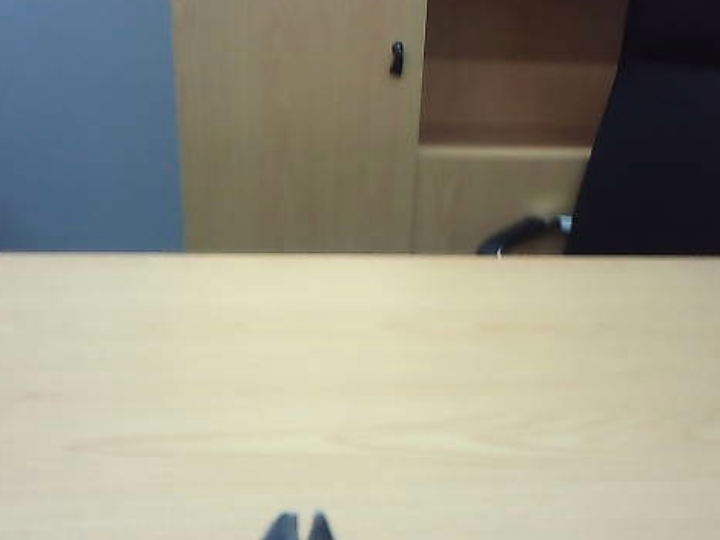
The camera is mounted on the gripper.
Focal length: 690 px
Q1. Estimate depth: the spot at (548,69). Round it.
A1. 191 centimetres

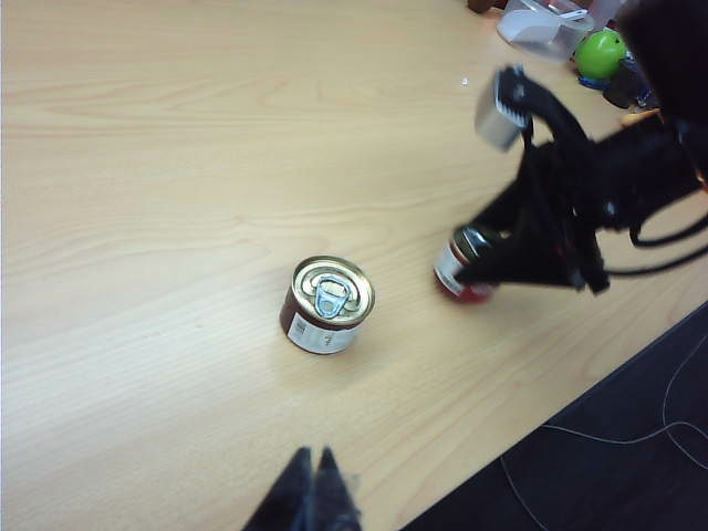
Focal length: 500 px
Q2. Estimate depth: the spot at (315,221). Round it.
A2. 41 centimetres

